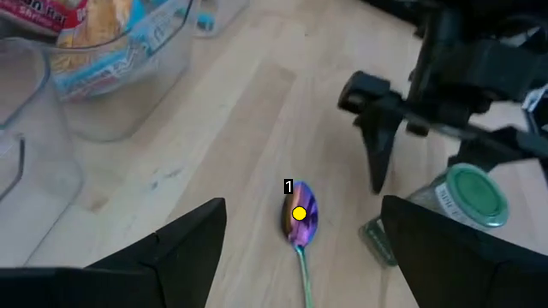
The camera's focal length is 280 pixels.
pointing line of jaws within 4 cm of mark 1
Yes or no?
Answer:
No.
